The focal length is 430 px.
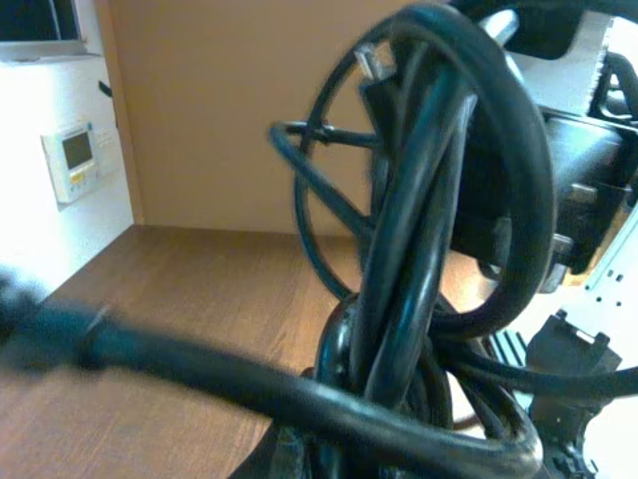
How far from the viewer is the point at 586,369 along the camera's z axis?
416 millimetres

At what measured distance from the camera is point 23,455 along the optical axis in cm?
50.0

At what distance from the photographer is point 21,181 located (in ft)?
2.315

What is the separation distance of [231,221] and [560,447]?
0.802m

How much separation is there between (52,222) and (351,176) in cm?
57.6

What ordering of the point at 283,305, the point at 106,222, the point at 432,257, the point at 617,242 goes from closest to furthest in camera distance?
the point at 432,257, the point at 617,242, the point at 283,305, the point at 106,222

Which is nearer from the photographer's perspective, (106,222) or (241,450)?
(241,450)

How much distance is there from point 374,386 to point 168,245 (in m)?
0.949

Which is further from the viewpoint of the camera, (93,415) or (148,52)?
(148,52)

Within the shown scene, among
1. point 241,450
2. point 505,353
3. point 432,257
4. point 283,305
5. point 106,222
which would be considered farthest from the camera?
point 106,222

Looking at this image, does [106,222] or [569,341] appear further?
[106,222]

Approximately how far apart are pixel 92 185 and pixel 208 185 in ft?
0.769

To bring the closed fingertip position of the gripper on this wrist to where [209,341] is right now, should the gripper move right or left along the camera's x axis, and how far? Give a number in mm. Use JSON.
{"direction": "left", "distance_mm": 174}

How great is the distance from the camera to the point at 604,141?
0.159m

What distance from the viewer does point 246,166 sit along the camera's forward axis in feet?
3.234

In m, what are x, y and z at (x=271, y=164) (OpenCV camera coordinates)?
(-0.103, -0.167, 0.976)

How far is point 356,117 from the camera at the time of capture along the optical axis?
2.989 feet

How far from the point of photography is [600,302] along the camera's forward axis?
429 mm

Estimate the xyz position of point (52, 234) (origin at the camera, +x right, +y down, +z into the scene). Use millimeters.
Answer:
(-459, -8, 785)

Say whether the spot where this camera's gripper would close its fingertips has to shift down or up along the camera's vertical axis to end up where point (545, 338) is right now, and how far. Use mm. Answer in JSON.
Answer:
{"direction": "down", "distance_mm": 75}

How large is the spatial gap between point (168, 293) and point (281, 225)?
1.076 ft

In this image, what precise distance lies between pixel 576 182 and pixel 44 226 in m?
0.820

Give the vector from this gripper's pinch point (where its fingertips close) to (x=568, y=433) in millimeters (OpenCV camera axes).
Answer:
(283, 192, 380)

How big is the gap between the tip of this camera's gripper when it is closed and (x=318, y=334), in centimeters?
61.0

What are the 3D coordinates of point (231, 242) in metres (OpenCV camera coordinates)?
(-0.192, 0.007, 0.989)

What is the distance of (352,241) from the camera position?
100.6 cm

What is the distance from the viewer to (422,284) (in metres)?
0.076
